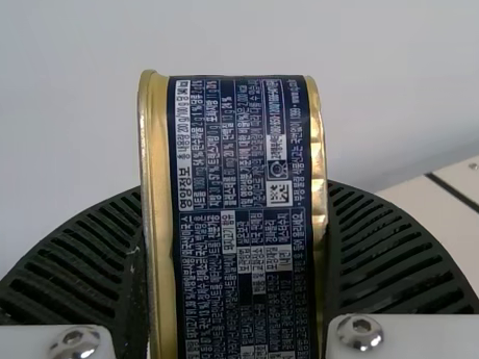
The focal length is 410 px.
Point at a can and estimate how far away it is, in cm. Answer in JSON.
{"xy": [233, 173], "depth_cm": 10.2}
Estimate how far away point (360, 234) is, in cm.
10.4
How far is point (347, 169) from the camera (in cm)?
57.0
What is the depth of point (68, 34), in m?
0.318
